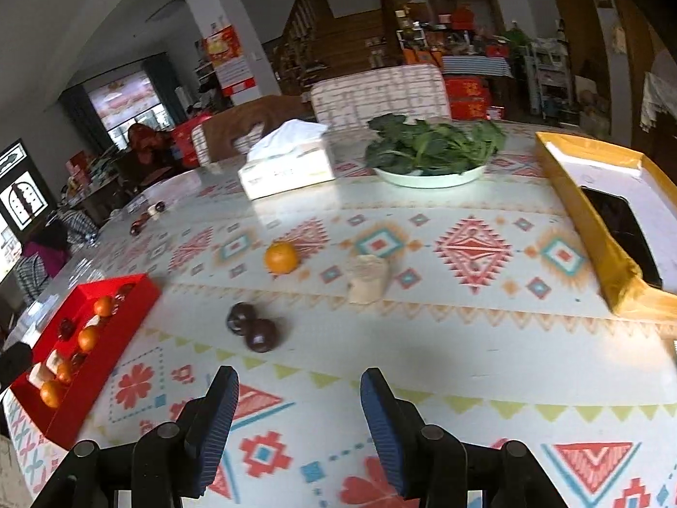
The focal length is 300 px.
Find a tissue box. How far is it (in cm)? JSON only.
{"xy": [306, 164], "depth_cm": 40.5}
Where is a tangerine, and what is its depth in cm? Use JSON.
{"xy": [282, 258], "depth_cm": 27.8}
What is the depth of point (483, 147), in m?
0.28
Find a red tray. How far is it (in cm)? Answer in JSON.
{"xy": [61, 424], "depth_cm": 21.1}
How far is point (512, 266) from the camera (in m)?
0.20
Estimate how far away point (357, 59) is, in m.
2.73
